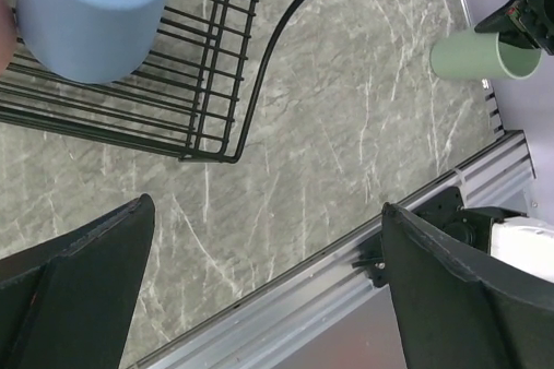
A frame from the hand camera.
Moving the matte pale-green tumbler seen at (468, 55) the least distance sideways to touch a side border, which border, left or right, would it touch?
right
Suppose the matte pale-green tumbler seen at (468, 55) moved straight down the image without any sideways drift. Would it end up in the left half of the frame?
no
